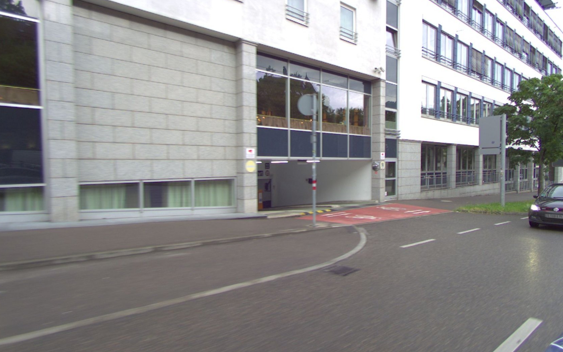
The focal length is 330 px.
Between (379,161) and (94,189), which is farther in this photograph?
(379,161)

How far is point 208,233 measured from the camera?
25.4ft

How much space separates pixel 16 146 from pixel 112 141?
2143mm

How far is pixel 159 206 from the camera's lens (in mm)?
10781

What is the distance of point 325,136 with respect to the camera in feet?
50.8

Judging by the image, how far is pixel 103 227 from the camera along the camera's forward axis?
7905mm

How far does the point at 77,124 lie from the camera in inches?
366

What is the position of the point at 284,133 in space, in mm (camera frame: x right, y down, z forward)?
(120, -1713, 13927)

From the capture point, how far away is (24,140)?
8640mm

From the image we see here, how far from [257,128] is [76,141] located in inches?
243

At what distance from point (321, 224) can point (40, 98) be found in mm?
8173

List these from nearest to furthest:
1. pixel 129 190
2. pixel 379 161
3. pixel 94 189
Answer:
1. pixel 94 189
2. pixel 129 190
3. pixel 379 161

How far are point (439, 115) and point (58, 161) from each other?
20.7m

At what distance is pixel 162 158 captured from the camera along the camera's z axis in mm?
10807

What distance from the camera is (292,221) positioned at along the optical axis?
10478 mm

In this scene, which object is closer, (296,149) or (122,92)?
(122,92)

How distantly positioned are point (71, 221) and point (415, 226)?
959 centimetres

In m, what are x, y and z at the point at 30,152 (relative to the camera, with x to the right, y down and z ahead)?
(-6.37, -0.58, 8.73)

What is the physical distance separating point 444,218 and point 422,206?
361 cm

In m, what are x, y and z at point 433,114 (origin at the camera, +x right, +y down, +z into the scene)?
(9.72, -3.76, 20.97)

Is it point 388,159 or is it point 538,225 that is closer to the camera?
point 538,225

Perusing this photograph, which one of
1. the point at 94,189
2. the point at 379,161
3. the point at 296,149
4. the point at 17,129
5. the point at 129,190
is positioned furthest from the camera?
the point at 379,161

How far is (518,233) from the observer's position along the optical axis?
8.97m
